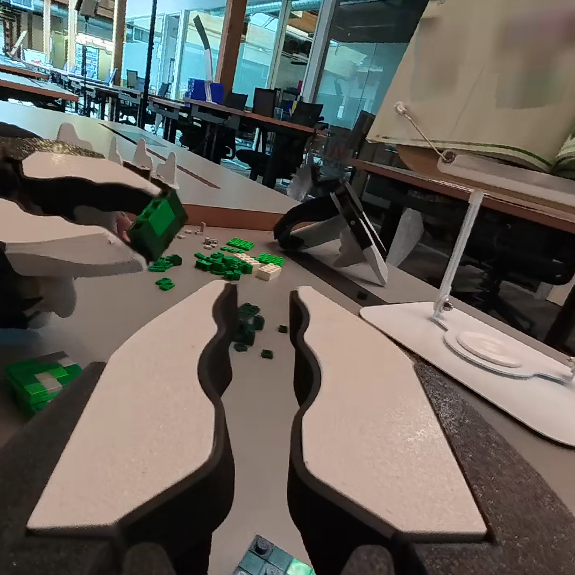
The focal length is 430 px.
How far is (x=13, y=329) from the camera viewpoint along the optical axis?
0.279m

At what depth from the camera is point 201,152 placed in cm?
439.8

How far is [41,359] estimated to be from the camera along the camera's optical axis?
0.232m

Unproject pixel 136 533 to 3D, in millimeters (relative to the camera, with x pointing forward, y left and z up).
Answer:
(59, 22, -36)

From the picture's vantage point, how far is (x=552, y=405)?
36.4 cm

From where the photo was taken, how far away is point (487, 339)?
455 mm

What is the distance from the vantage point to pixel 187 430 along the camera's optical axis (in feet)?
0.247

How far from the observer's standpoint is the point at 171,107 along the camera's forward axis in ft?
14.134

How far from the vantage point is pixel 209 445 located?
7.2cm

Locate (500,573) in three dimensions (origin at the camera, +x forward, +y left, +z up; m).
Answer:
(0.057, -0.028, -0.039)

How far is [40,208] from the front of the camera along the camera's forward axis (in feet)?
0.763
